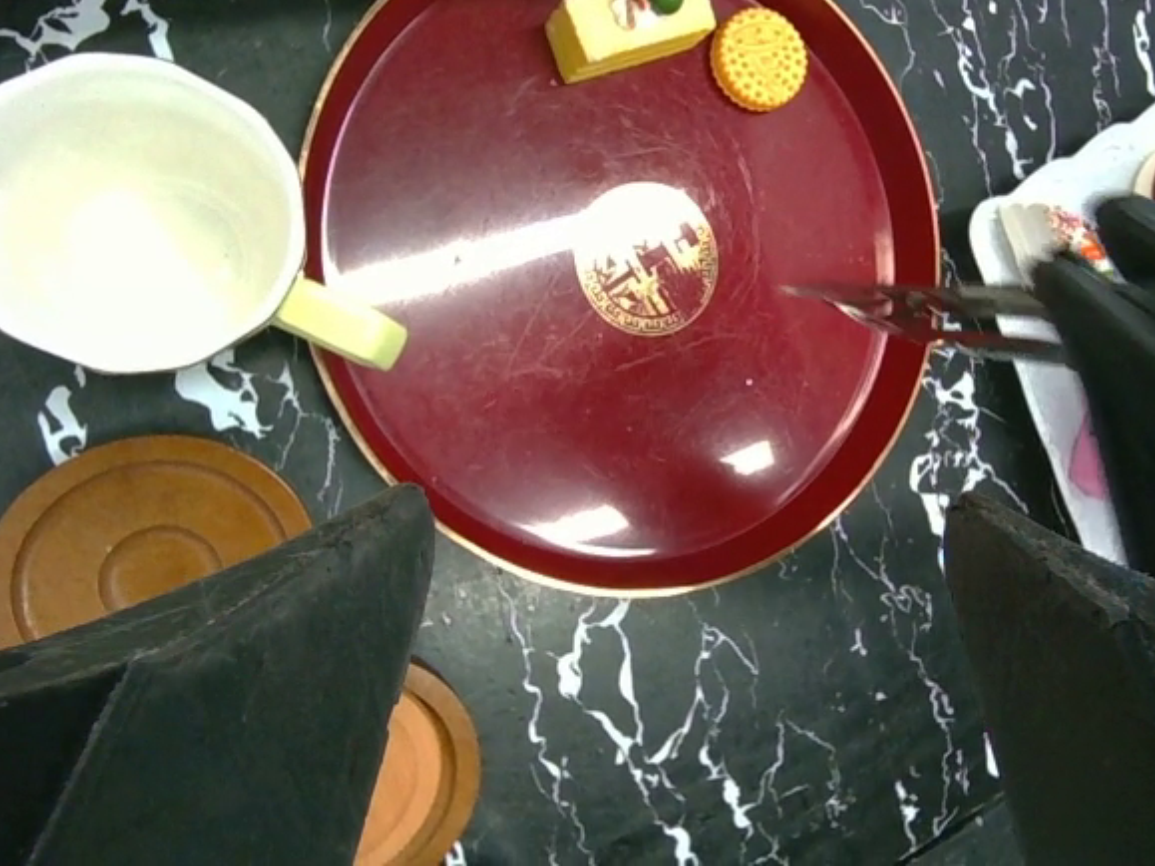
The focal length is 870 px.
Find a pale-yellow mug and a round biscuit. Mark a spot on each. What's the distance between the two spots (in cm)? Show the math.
Pale-yellow mug: at (118, 208), depth: about 22.3 cm
Round biscuit: at (759, 58), depth: about 40.8 cm
Offset in the image plane: about 21.1 cm
Depth offset = 40.8 - 22.3 = 18.5 cm
Straight-line distance = sqrt(offset in the image plane^2 + depth offset^2) = sqrt(21.1^2 + 18.5^2) = 28.1 cm
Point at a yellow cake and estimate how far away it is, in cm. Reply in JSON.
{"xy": [627, 22], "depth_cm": 35.5}
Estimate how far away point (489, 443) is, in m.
0.374
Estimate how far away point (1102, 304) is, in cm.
16.4
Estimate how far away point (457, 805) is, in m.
0.364
